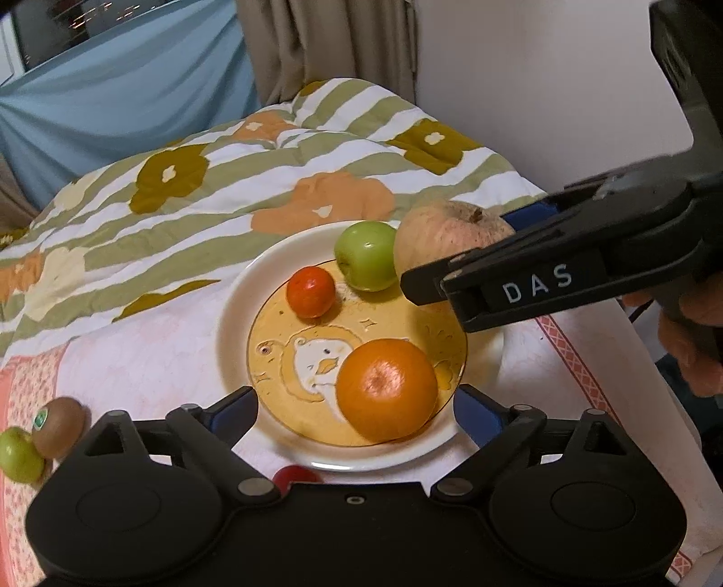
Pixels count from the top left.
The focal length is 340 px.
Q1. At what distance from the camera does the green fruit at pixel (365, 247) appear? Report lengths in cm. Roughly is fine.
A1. 24

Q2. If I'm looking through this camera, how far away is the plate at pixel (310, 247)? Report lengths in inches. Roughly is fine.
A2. 11

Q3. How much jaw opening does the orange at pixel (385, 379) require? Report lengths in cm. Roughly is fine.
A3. 6

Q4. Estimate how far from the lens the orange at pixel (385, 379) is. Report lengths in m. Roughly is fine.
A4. 0.17

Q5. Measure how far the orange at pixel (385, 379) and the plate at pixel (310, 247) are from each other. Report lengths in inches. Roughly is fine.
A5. 6

